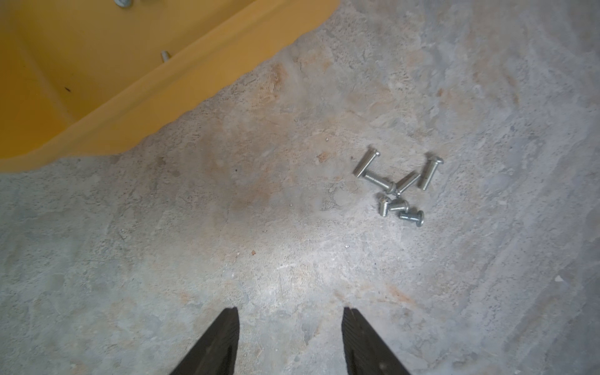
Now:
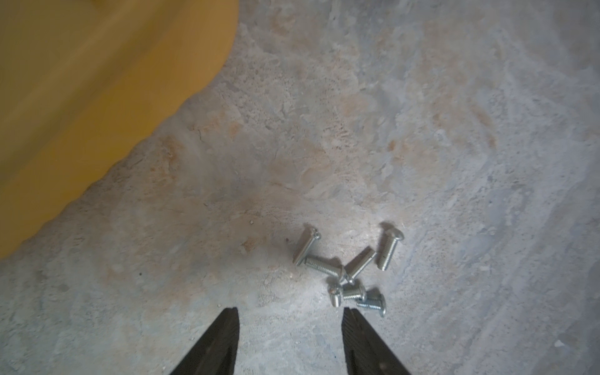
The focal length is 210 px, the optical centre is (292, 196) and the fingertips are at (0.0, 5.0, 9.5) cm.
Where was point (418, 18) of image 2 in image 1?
[469, 1]
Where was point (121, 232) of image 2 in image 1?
[228, 134]
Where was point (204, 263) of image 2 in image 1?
[286, 168]
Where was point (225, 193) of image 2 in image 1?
[311, 113]
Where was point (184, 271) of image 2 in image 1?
[270, 172]
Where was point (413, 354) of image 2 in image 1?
[438, 271]
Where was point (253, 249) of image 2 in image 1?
[325, 162]
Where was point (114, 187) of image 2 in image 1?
[230, 98]
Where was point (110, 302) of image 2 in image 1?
[208, 191]
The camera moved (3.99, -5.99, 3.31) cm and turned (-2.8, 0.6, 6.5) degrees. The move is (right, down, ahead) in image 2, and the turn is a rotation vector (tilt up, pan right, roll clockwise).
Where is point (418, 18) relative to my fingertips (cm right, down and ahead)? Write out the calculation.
In image 1: (469, 1)
Lens distortion: small, but non-square pixels can throw off triangulation
Depth ~ 9.7 cm
Right of the camera ~ 5.8 cm
Down from the camera ~ -7.7 cm
Offset = (right, down, depth) - fingertips = (5.8, -7.7, 9.7) - (0.0, 5.0, 9.5) = (5.8, -12.7, 0.2) cm
Between the fingers? no
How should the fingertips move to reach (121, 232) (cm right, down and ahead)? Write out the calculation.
In image 1: (228, 134)
Lens distortion: small
With the camera's turn undone = (228, 134) rotated by (2.8, -0.6, -6.5) degrees = (217, 130)
Parallax in y = 130 - 232 = -102 px
Pixels from centre = 130 - 196 = -66 px
Depth = (focal length * move down - pixels from centre * move ahead) / parallax = (210 * (-5.99) - (-66) * 3.31) / (-102) = (-1257.9 - (-218.46)) / (-102) = -1039.44 / (-102) = 10.2 cm
Right of the camera = (x - centre x) * depth / focal length = (121 - 292) * 10.2 / 210 = -8.3 cm
Down from the camera = (y - centre y) * depth / focal length = (232 - 196) * 10.2 / 210 = 1.7 cm
Offset = (right, down, depth) - fingertips = (-8.3, 1.7, 10.2) - (0.0, 5.0, 9.5) = (-8.3, -3.3, 0.7) cm
Between the fingers? no
